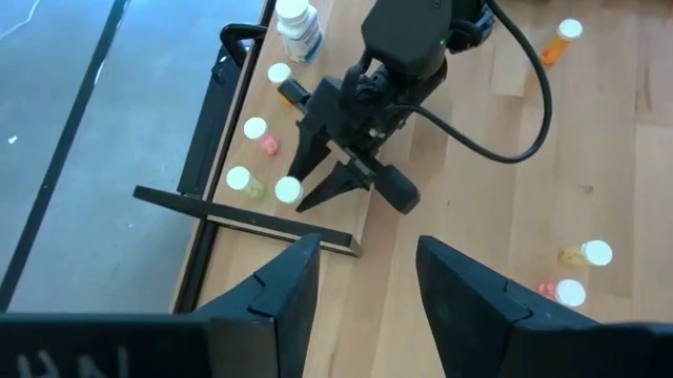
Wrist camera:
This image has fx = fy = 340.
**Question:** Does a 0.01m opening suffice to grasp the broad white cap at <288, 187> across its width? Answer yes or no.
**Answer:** No.

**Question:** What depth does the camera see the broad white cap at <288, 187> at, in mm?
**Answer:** Somewhere near 338mm.

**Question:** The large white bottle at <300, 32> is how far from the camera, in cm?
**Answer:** Approximately 41.1cm.

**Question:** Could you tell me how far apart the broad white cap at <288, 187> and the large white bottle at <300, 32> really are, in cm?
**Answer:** The distance is about 20.3cm.

